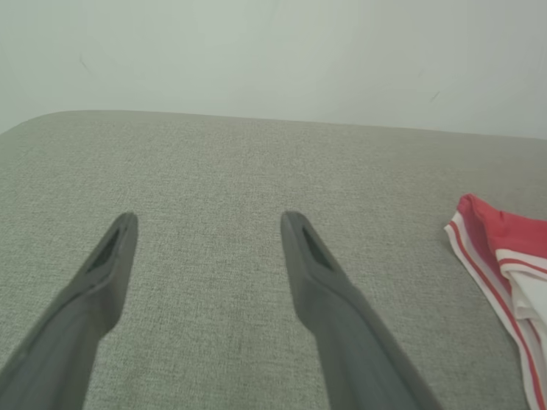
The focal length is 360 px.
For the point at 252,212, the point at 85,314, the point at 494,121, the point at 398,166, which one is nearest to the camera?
the point at 85,314

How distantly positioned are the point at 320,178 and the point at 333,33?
0.348 meters

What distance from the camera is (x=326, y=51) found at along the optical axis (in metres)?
0.590

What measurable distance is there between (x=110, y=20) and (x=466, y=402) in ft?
2.093

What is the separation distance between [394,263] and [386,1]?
46.3 centimetres

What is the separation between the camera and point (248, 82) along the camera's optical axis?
0.610 meters

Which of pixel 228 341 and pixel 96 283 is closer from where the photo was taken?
pixel 96 283

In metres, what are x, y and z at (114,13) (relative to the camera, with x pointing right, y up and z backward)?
(-0.256, 0.314, -0.532)

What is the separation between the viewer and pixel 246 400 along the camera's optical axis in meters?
0.182

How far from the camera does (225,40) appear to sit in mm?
569

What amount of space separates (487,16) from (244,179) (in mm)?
501

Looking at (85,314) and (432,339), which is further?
(432,339)

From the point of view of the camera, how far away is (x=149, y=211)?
275 millimetres

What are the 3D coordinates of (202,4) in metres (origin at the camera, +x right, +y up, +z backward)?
(-0.109, 0.316, -0.536)

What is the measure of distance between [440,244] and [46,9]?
0.648 m

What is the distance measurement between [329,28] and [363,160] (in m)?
0.302

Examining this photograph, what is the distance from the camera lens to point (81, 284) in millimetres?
73

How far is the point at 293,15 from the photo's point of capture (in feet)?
1.824

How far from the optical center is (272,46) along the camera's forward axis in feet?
1.903

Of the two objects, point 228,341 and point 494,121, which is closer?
point 228,341

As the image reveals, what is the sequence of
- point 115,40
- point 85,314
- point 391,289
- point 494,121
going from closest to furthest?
point 85,314
point 391,289
point 115,40
point 494,121

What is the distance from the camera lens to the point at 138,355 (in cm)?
18.8

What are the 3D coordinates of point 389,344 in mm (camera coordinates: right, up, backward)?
(21, -26, -73)
